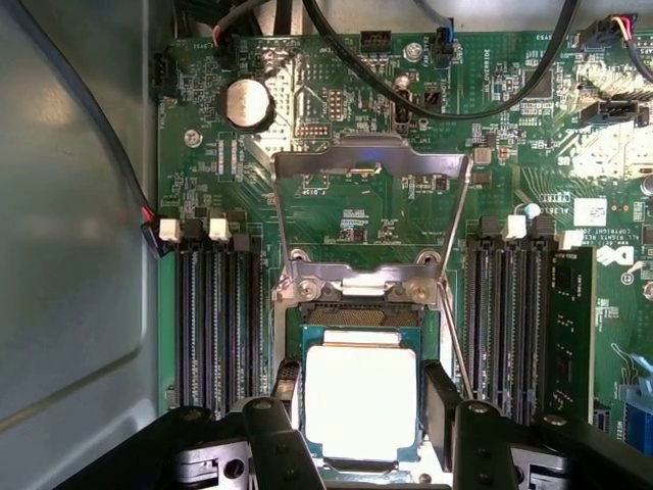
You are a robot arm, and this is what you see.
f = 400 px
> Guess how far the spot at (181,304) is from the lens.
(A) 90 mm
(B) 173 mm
(B)
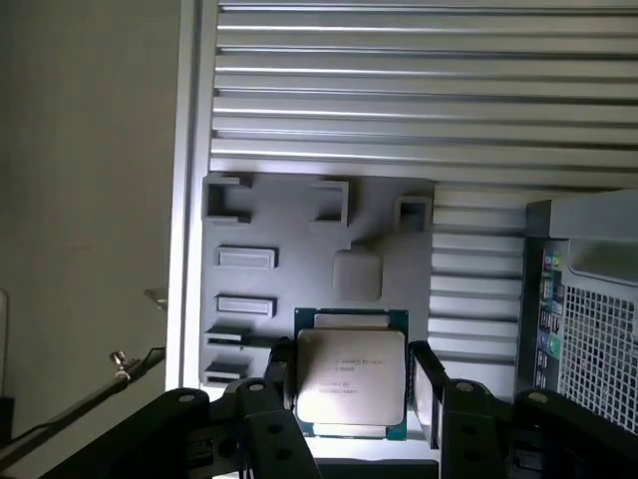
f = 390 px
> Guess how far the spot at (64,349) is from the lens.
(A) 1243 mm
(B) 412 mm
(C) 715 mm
(A)
